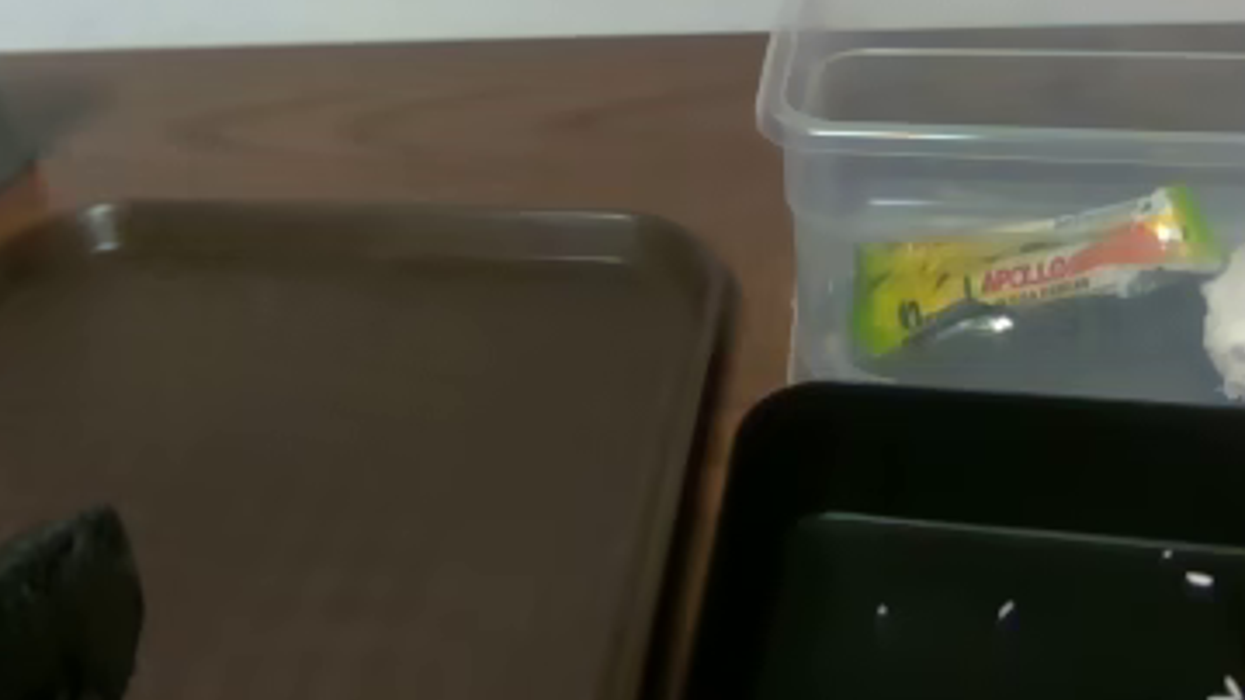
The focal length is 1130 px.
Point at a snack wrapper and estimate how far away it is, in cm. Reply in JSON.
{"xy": [1083, 254], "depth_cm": 35.8}
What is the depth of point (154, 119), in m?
0.580
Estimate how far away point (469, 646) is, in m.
0.289
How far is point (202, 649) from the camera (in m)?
0.294
